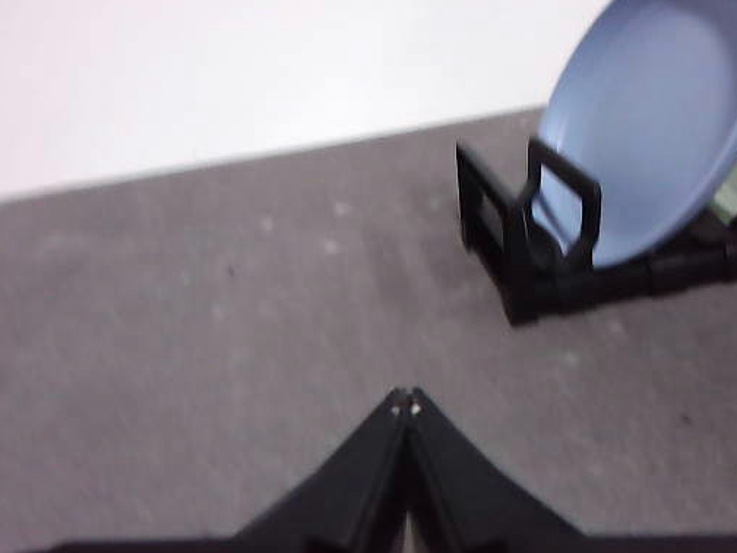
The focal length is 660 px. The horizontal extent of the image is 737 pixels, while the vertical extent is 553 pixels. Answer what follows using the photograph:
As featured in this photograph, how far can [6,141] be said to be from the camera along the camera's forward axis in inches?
27.31

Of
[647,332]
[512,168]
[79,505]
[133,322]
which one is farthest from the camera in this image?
[512,168]

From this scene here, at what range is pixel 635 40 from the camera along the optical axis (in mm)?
435

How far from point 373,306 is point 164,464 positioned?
0.160 m

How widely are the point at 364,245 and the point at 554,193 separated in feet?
0.478

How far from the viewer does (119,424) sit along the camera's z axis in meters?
0.357

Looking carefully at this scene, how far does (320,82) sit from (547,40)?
257 millimetres

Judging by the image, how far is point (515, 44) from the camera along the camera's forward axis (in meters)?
0.731

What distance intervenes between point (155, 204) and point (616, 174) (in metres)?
0.423

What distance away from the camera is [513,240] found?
364 mm

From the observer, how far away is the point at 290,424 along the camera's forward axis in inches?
13.29

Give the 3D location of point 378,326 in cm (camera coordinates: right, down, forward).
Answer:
(0.6, 3.1, 40.5)

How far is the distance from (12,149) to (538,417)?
617 millimetres

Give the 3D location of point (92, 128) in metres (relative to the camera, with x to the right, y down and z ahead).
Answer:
(-0.281, -0.152, 0.701)

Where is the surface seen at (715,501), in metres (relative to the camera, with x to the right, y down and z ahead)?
(0.138, 0.090, 0.259)

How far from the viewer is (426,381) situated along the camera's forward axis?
35.3 cm

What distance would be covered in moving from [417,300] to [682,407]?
17.3 cm

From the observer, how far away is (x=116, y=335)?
1.439 ft

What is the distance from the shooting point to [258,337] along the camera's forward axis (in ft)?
1.359

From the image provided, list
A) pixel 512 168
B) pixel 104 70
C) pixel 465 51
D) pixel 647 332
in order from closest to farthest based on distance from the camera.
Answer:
pixel 647 332
pixel 512 168
pixel 104 70
pixel 465 51

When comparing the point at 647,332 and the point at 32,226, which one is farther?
the point at 32,226

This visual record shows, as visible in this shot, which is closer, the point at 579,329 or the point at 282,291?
the point at 579,329

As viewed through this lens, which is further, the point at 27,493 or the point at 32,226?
the point at 32,226
